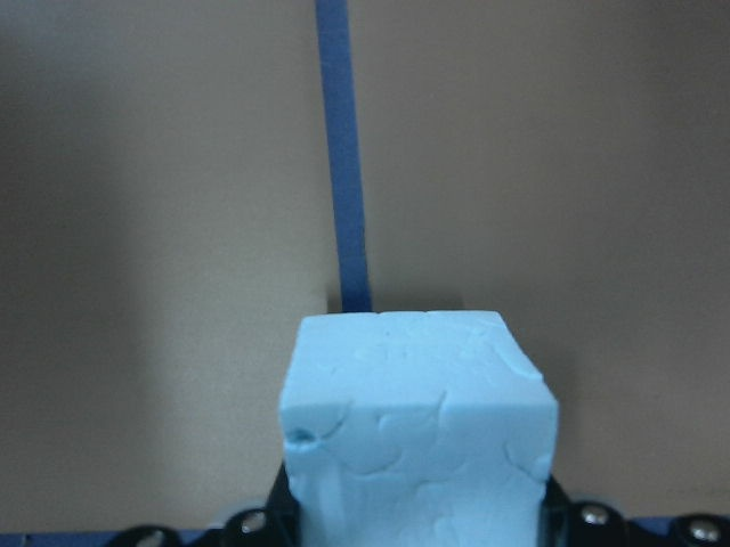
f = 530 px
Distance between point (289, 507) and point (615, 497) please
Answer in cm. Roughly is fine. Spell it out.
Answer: Twelve centimetres.
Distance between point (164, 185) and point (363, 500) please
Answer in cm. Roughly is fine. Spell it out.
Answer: Twelve centimetres.
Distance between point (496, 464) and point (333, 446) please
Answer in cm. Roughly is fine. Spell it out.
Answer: Three centimetres.
